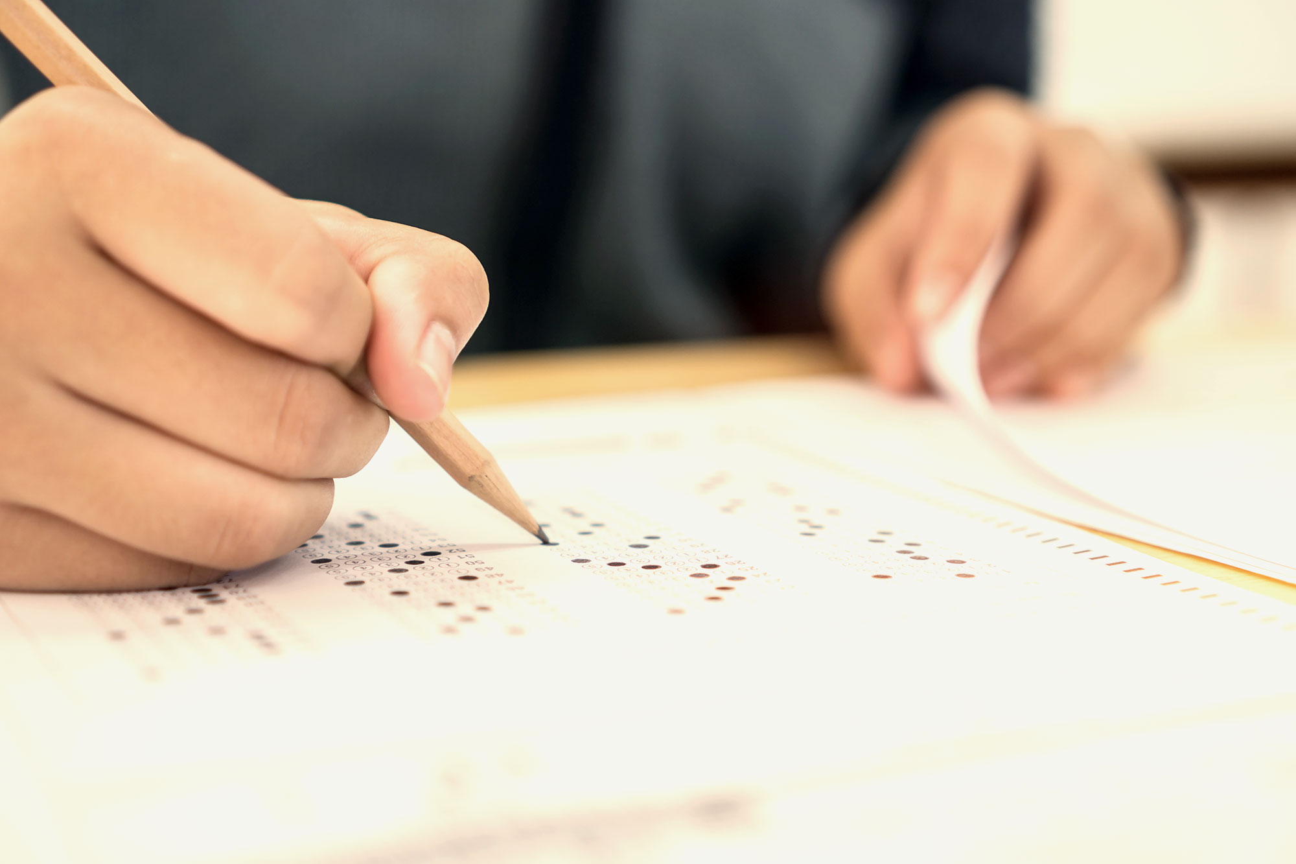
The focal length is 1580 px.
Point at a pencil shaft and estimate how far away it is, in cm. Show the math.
Location: (470, 466)
Endpoints: (395, 418), (542, 535)
Apparent size = √((542 − 395)² + (535 − 418)²) = 188 px
Physical size ≈ 3.3 cm
Depth = focal length × physical size ÷ apparent size = 1580 × 3.3 ÷ 188 = 27.7 cm
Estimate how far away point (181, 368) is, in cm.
25.2
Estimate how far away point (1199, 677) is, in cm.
23.8
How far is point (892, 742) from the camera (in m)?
0.218
